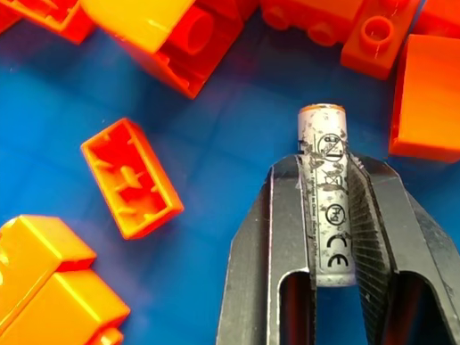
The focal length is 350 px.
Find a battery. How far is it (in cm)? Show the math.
Position in the image: (322, 122)
Opposite edges: (321, 104), (330, 286)
Apparent size = sqrt((330 - 321)^2 + (286 - 104)^2) = 182 px
Physical size ≈ 4.7 cm
Distance from the camera = focal length * physical size / apparent size = 350 * 4.7 / 182 = 9.0 cm
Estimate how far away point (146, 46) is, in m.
0.088
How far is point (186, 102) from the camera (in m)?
0.122
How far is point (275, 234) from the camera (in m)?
0.065
